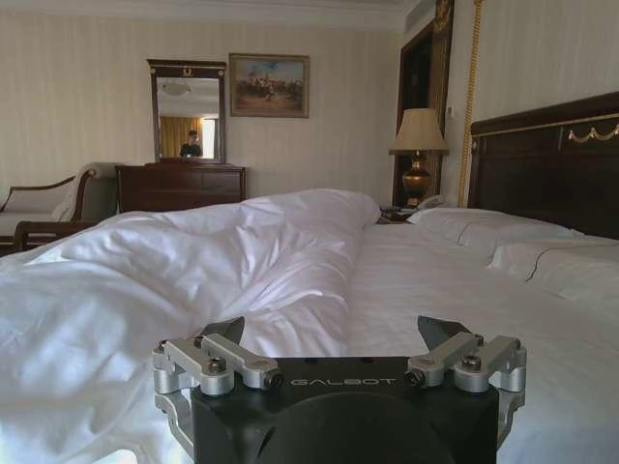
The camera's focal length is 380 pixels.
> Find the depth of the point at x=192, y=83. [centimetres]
366 cm
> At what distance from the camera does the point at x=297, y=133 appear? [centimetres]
390 cm
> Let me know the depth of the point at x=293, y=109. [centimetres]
384 cm
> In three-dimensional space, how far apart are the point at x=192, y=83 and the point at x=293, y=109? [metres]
1.00 m
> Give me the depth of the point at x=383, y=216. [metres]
2.59 m
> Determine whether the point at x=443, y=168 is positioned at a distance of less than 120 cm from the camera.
no
